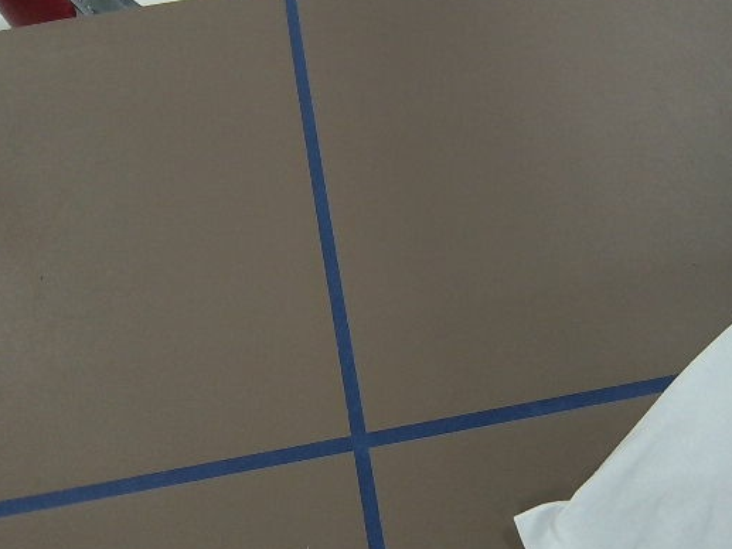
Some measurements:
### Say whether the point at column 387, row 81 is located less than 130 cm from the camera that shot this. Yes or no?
yes

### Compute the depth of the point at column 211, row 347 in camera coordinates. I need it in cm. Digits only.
46.5

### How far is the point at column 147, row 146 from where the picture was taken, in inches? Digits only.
20.9

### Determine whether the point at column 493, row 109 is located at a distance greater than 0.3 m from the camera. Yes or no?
yes

